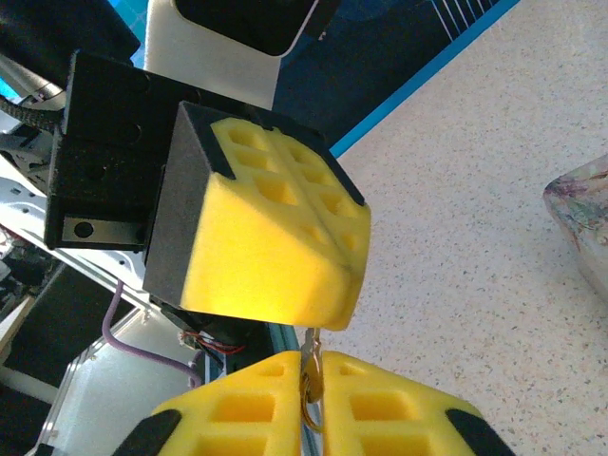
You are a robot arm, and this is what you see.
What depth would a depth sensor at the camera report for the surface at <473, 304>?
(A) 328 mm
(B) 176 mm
(A)
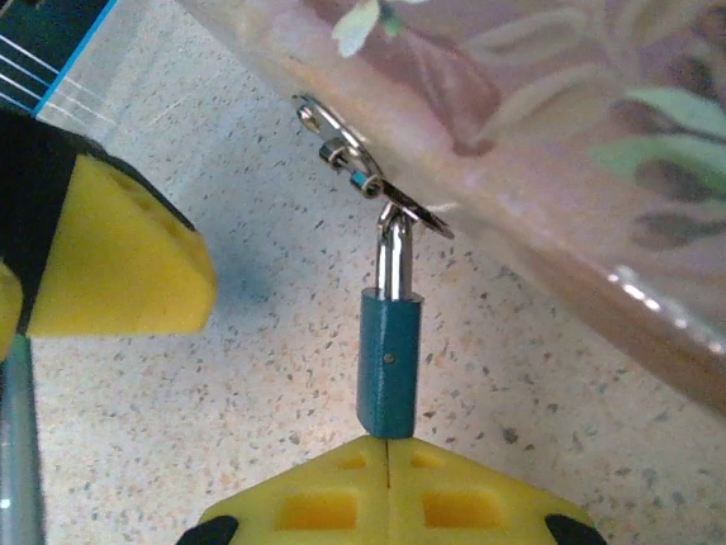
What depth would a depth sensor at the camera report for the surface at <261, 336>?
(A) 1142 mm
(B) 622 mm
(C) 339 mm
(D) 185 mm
(D)
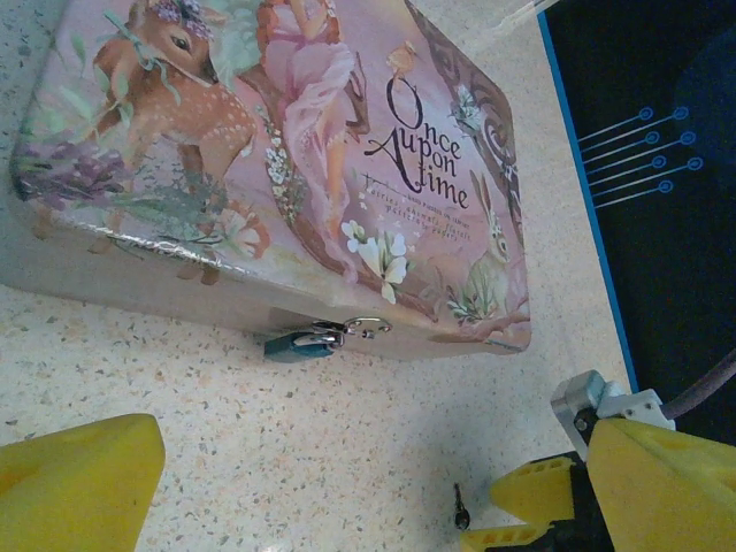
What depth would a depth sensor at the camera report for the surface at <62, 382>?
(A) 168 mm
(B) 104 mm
(A)
